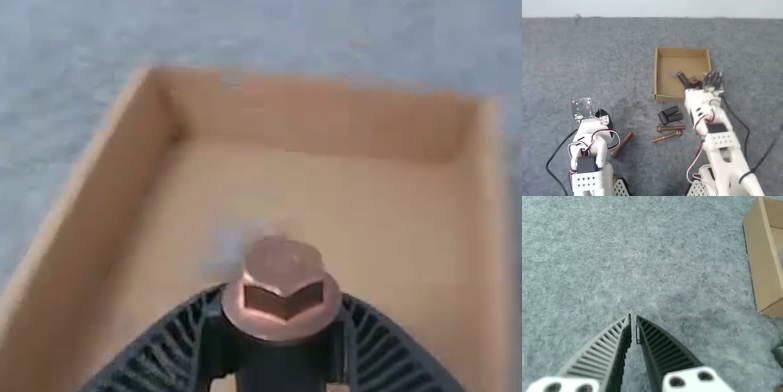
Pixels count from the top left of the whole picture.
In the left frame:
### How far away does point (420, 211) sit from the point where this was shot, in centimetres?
24.7 centimetres, roughly.

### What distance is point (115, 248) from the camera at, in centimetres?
I'd say 25.0 centimetres.

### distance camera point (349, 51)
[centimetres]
Looks like 31.1 centimetres.

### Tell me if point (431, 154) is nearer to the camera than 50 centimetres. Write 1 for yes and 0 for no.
1

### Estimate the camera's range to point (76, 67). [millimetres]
323 millimetres.

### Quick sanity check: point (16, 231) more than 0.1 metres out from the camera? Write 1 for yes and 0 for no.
1

